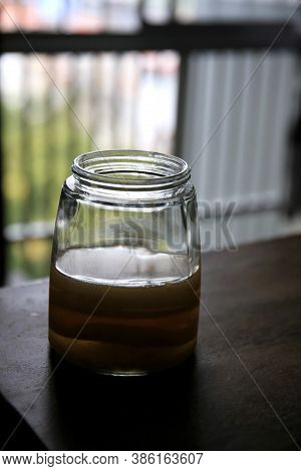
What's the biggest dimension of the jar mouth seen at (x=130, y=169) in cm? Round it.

10

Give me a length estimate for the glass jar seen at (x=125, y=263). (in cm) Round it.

18

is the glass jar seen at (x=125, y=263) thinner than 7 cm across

no

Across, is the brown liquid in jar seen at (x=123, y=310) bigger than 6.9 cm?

yes

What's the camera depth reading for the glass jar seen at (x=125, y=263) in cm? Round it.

98

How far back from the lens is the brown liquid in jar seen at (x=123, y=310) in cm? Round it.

91

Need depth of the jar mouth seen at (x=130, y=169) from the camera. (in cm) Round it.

99

